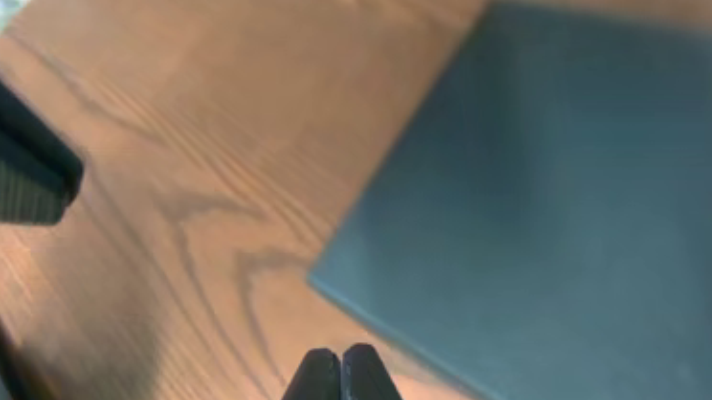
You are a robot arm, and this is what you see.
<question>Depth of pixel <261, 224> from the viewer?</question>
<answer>17.1 in.</answer>
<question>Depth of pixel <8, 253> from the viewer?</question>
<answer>21.5 in.</answer>
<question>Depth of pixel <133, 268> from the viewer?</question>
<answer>18.5 in.</answer>
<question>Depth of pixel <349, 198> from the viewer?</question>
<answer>16.2 in.</answer>
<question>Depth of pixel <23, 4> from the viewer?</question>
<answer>31.1 in.</answer>
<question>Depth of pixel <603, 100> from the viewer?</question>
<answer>10.7 in.</answer>
